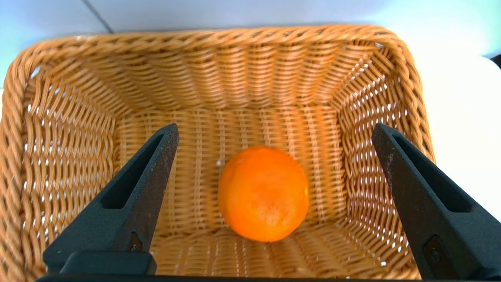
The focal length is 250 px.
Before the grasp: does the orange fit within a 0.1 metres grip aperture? Yep.
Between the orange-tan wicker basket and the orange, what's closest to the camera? The orange.
